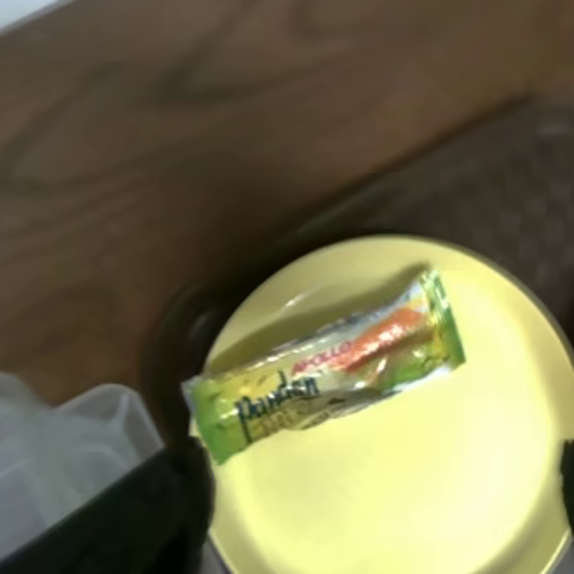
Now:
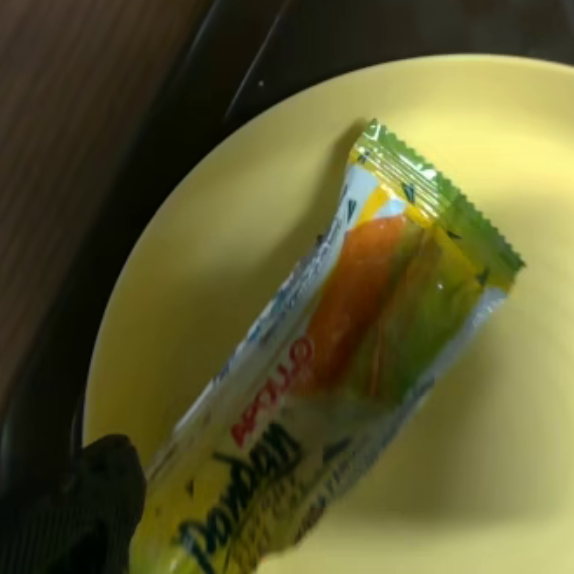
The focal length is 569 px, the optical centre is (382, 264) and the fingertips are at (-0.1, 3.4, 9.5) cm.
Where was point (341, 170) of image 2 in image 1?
[408, 279]
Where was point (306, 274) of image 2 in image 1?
[370, 315]
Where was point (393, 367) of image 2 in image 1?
[384, 377]
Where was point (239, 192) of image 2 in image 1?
[359, 263]
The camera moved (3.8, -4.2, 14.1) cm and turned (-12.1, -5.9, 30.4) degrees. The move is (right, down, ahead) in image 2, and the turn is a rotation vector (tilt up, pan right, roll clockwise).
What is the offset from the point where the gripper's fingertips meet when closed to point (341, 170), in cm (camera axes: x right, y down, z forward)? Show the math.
In image 1: (408, 279)
Lens distortion: small
With the camera's turn undone = (408, 279) rotated by (12.1, 5.9, -30.4) degrees = (438, 131)
Parallax in x = 438 - 341 = 97 px
Pixels from centre = 438 - 382 = 56 px
Depth = (focal length · move right - pixels from centre · move ahead) / parallax = (569 · 3.8 - 56 · 14.1) / 97 = (2162.2 - 789.6) / 97 = 1372.6 / 97 = 14.2 cm
Right of the camera = (x - centre x) · depth / focal length = (341 - 382) · 14.2 / 569 = -1.0 cm
Down from the camera = (y - centre y) · depth / focal length = (170 - 264) · 14.2 / 569 = -2.3 cm
Offset = (right, down, depth) - fingertips = (-1.0, -2.3, 14.2) - (-0.1, 3.4, 9.5) = (-0.9, -5.7, 4.7) cm
Is that point where the fingertips would close? no
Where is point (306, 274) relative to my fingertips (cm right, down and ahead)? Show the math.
In image 1: (370, 315)
Lens distortion: small
With the camera's turn undone = (370, 315) rotated by (12.1, 5.9, -30.4) degrees = (423, 184)
Parallax in x = 423 - 306 = 117 px
Pixels from centre = 423 - 382 = 41 px
Depth = (focal length · move right - pixels from centre · move ahead) / parallax = (569 · 3.8 - 41 · 14.1) / 117 = (2162.2 - 578.1) / 117 = 1584.1 / 117 = 13.5 cm
Right of the camera = (x - centre x) · depth / focal length = (306 - 382) · 13.5 / 569 = -1.8 cm
Down from the camera = (y - centre y) · depth / focal length = (274 - 264) · 13.5 / 569 = 0.2 cm
Offset = (right, down, depth) - fingertips = (-1.8, 0.2, 13.5) - (-0.1, 3.4, 9.5) = (-1.7, -3.2, 4.0) cm
Is that point where the fingertips would close? no
